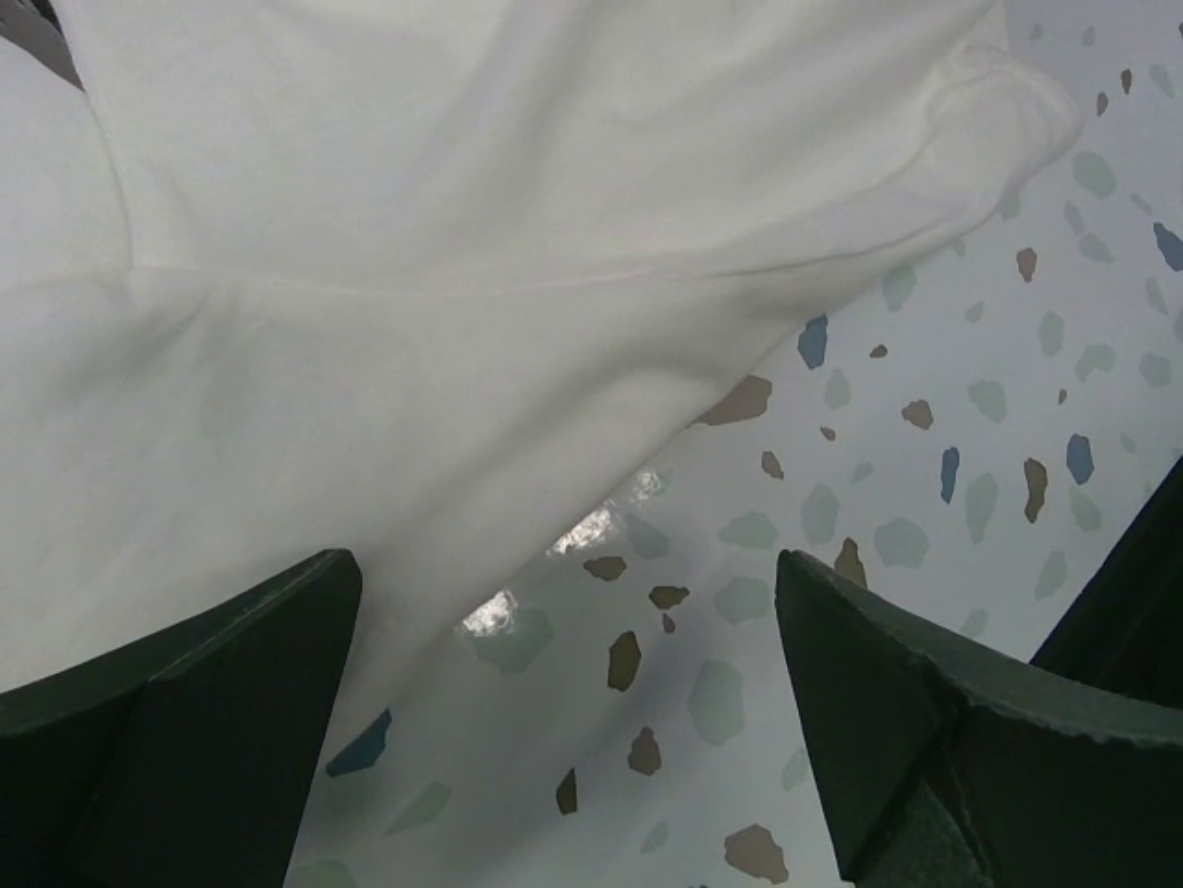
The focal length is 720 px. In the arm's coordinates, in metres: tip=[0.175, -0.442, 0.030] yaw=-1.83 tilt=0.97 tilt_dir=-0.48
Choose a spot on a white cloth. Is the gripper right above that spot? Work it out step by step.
White cloth: at (463, 248)
Spot straight below the gripper: (541, 563)
Gap right in the picture ≈ -0.020 m
Gap up in the picture ≈ 0.071 m
Picture right, in the arm's axes = (cos(yaw), sin(yaw)) = (cos(-1.83), sin(-1.83)) = (-0.256, -0.967)
Picture up, in the arm's axes = (-sin(yaw), cos(yaw)) = (0.967, -0.256)
Move = gap right · picture right + gap up · picture up = -0.020 · (-0.256, -0.967) + 0.071 · (0.967, -0.256) = (0.074, 0.001) m
Target = tip + move = (0.175, -0.442) + (0.074, 0.001) = (0.249, -0.441) m
Distance to move = √(0.074² + 0.001²) = 0.074 m
Lined up (within 0.02 m)? 0.074 ≥ 0.02, so no
